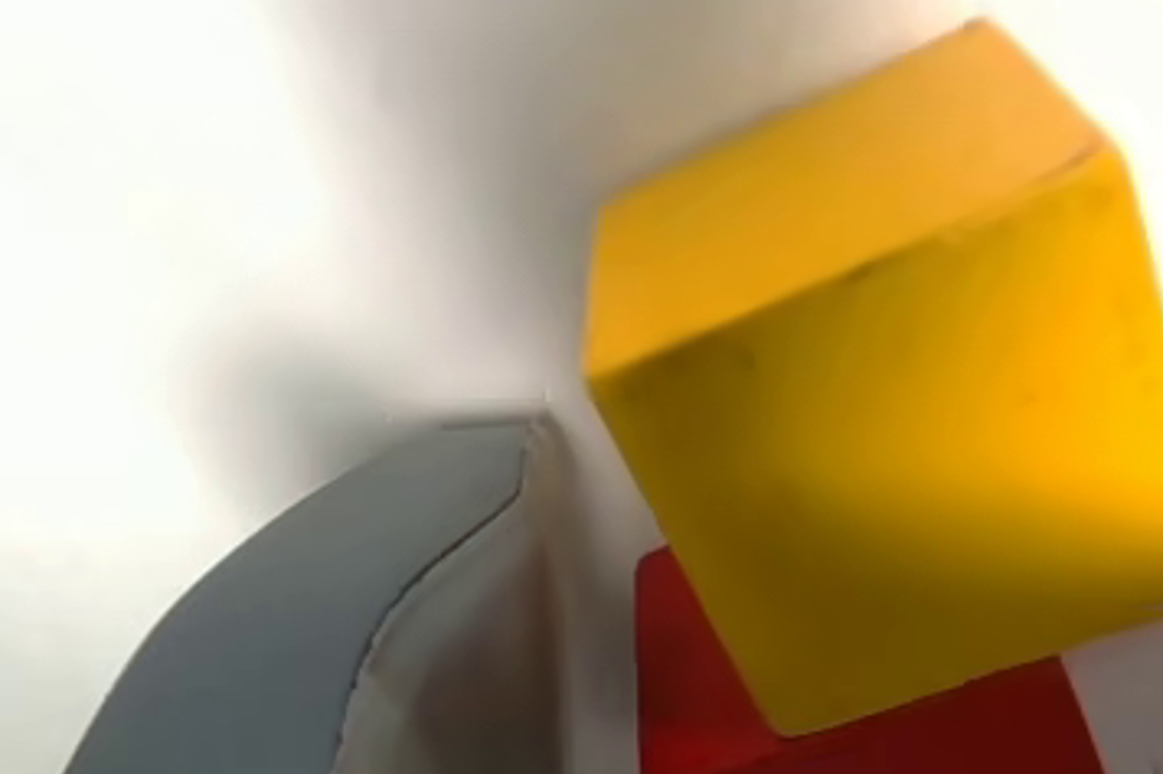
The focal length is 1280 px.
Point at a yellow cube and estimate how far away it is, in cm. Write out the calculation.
Location: (883, 364)
Edge pixels: (659, 516), (1153, 278)
Span in the image = sqrt((1153 - 659)**2 + (516 - 278)**2) = 548 px
Physical span ~ 3.9 cm
Depth = focal length * physical span / span in the image = 1280 * 3.9 / 548 = 9.1 cm
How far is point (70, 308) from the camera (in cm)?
13.8
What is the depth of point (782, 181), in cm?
10.6
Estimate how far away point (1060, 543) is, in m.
0.10
